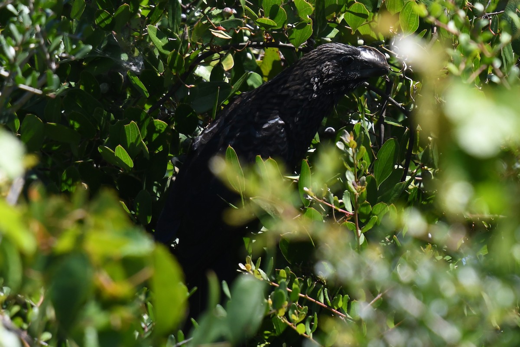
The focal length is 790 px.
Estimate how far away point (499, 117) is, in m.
0.389
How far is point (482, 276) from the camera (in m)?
0.449
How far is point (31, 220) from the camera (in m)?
0.400
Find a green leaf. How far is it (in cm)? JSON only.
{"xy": [167, 292], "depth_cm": 39.6}
